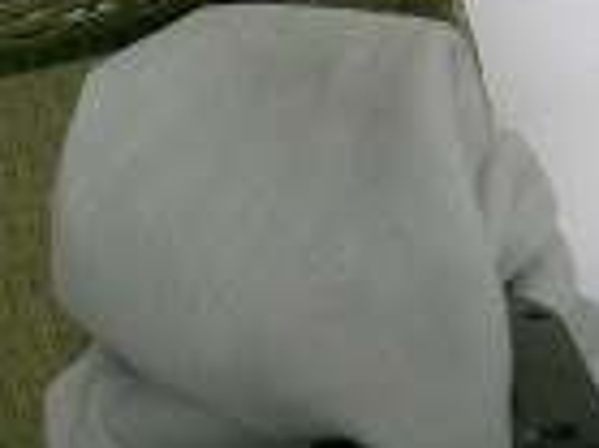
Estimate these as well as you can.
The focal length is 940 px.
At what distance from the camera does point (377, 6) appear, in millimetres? ~444 mm
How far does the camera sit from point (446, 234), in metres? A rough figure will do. ~0.09 m
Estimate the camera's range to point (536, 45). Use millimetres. ~447 mm
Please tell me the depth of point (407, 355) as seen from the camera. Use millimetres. ~87 mm
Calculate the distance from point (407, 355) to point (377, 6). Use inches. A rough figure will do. ~15 in
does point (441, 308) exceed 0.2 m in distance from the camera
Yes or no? no
